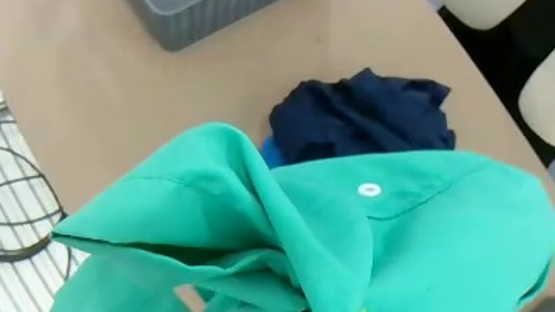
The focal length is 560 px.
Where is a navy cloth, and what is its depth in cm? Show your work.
Position in the image: (367, 115)
Edges: (271, 121), (439, 106)
Apparent size = sqrt((439 - 271)^2 + (121 - 106)^2) = 169 px
True size ≈ 20.4 cm
Distance from the camera = focal length * true size / apparent size = 560 * 20.4 / 169 = 67.6 cm
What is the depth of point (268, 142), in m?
0.667
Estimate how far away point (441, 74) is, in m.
0.799
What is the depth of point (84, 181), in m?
0.653
